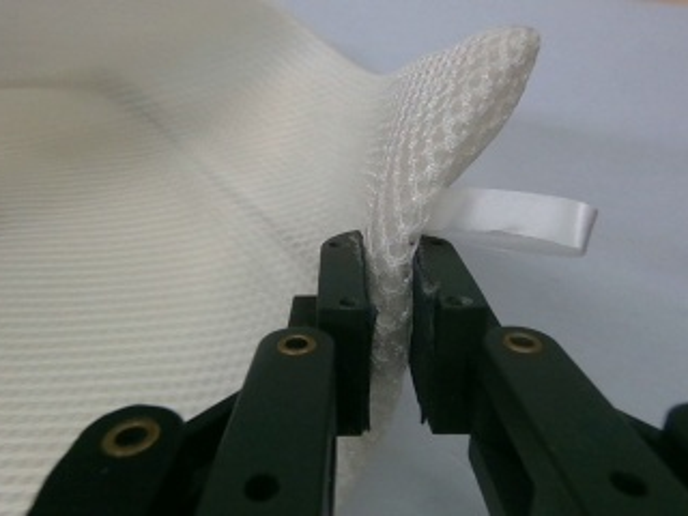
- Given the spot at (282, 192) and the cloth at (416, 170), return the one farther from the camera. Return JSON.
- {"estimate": "spot at (282, 192)"}
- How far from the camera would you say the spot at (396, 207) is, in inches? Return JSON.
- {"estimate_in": 4.3}
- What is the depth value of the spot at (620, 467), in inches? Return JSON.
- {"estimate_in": 1.9}
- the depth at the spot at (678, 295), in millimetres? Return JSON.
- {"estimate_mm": 140}
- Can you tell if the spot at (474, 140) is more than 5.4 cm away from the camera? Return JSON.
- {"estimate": true}
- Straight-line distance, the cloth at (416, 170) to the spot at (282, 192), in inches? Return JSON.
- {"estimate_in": 2.8}
